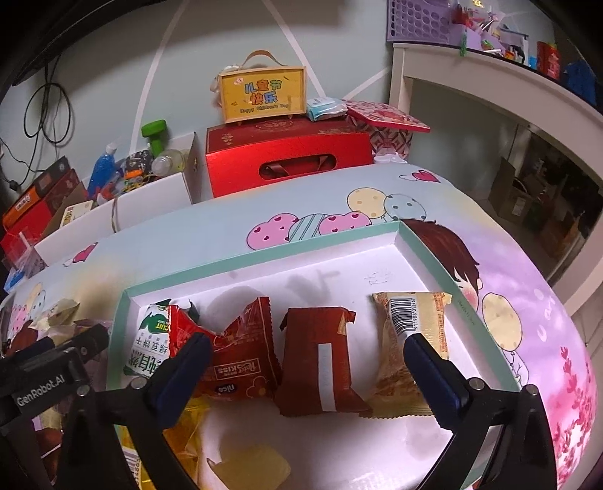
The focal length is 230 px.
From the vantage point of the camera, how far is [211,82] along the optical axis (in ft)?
1.394

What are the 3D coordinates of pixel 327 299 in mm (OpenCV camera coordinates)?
(19, 28, 198)

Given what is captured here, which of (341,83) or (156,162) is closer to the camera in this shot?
(156,162)

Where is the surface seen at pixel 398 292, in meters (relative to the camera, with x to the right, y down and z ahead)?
(0.072, 0.020, 0.169)

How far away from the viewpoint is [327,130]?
0.421 metres

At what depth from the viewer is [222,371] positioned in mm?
125

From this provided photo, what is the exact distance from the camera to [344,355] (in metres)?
0.134

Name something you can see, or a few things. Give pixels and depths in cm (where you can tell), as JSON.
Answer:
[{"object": "yellow transparent wrapper", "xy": [248, 467]}, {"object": "big red cardboard gift box", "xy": [290, 158], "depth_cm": 39.9}, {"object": "bright red foil snack packet", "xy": [241, 358], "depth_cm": 13.1}, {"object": "golden-tan barcoded cake packet", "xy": [394, 364], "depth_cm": 13.0}, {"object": "green-and-white biscuit packet", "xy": [149, 340], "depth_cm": 14.6}, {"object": "small yellow wooden case", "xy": [263, 94], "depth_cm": 42.7}]

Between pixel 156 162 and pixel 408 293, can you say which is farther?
pixel 156 162

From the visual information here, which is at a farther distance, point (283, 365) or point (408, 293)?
point (408, 293)

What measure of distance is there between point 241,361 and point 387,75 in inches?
33.57

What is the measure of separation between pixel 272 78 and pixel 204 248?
0.439 m

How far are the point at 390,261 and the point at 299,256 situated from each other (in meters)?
0.092

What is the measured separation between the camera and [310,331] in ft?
0.491

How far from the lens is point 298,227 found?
0.268m

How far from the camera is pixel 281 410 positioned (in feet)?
0.433

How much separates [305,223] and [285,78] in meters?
0.412

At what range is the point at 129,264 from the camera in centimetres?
23.5
